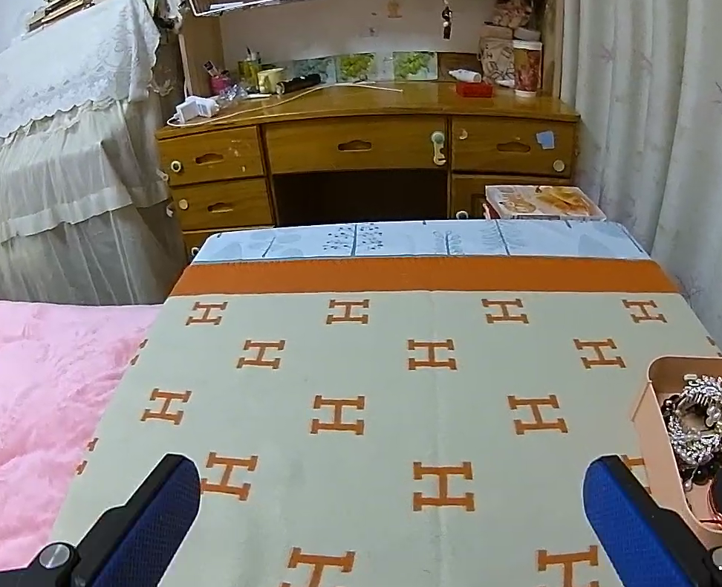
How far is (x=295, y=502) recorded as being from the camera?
0.317 meters

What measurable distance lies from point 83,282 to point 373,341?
134.7 centimetres

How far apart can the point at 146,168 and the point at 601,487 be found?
57.86 inches

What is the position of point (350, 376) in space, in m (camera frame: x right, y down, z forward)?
(-0.010, 0.078, 0.426)

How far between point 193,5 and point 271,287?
1171mm

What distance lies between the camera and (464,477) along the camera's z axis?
323 millimetres

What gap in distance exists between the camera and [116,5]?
1.096 meters

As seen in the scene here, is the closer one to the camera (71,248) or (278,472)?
(278,472)

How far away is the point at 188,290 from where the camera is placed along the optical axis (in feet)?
1.911

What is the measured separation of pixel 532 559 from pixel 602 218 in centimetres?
82.9

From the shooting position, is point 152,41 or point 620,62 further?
point 152,41

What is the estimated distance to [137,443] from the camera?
373mm

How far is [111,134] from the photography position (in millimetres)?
1167

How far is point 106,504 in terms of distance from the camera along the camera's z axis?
1.042 ft

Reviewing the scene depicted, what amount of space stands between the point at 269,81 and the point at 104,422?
1.339 metres

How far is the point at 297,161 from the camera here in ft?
3.974

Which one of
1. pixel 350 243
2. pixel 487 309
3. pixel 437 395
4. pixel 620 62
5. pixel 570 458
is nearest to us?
pixel 570 458

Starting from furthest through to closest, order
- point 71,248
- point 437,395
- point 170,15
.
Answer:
point 71,248 > point 170,15 > point 437,395

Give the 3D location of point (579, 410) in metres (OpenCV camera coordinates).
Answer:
(0.191, 0.101, 0.360)

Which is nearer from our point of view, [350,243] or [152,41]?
[350,243]

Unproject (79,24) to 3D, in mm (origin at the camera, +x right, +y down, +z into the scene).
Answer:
(-954, -924, 1124)

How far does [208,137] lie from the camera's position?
1.195 m

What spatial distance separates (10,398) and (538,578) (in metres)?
0.823
